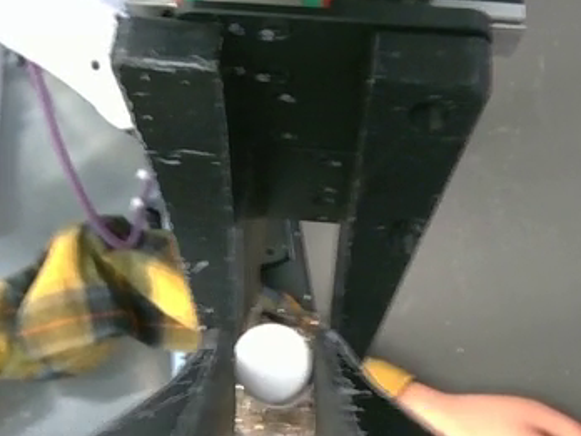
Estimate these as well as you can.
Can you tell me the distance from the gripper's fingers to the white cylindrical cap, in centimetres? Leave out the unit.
1.9
